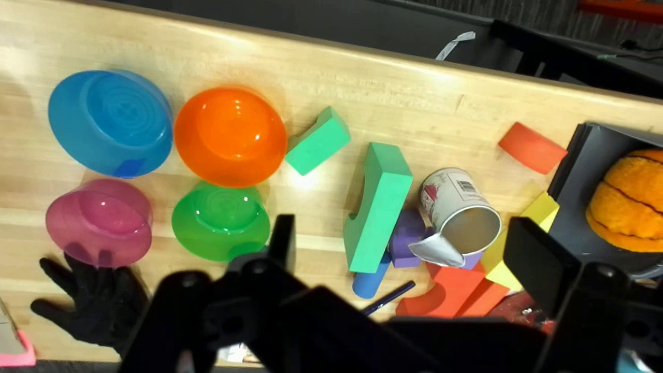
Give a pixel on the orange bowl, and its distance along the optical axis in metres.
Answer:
[231, 137], 0.429 metres

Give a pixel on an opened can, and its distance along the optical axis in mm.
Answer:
[456, 199], 436 mm

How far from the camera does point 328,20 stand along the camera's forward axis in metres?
1.300

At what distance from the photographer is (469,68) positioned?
17.28 inches

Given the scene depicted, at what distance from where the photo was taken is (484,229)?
0.461 metres

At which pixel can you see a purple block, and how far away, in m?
(407, 241), 0.482 m

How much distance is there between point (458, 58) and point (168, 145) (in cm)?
121.1

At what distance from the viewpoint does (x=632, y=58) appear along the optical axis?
1.328 m

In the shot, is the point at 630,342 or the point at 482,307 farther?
the point at 482,307

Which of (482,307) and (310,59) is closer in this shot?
(310,59)

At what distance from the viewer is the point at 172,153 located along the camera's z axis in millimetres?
448

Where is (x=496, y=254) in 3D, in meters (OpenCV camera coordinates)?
(0.234, 0.096, 0.540)

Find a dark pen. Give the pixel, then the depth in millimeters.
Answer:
[391,297], 614 millimeters

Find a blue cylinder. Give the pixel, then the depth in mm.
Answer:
(372, 280), 547 mm

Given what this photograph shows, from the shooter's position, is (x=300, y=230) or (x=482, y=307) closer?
(x=300, y=230)

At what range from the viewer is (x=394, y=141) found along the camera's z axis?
463 millimetres

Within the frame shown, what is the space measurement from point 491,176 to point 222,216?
357mm

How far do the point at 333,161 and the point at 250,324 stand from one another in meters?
0.367

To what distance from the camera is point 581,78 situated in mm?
882

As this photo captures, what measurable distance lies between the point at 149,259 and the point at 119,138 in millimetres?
188

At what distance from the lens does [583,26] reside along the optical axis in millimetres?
1347

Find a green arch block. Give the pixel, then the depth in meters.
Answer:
(380, 207), 0.425 meters

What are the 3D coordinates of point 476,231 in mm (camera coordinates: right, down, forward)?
(178, 55, 467)
